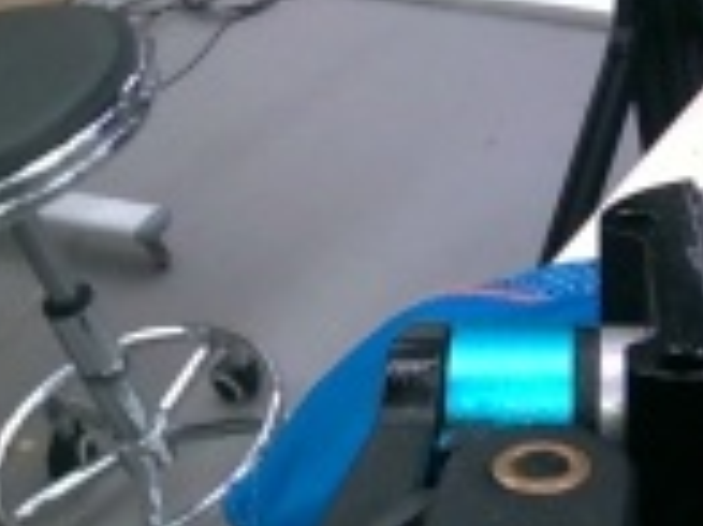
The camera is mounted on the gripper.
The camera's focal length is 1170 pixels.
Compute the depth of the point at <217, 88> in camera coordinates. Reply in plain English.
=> From where the picture was taken, the point at <217, 88> is about 216cm away.
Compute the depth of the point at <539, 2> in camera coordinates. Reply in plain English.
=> From where the picture was taken, the point at <539, 2> is about 205cm away.
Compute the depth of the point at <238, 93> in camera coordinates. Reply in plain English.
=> From where the picture was taken, the point at <238, 93> is about 212cm away.
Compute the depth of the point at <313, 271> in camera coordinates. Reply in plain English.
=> From where the picture was taken, the point at <313, 271> is about 166cm away.
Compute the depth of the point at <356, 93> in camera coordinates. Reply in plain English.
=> From where the picture was taken, the point at <356, 93> is about 202cm away.
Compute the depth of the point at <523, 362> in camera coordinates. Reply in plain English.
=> From where the picture was taken, the point at <523, 362> is about 9cm away.
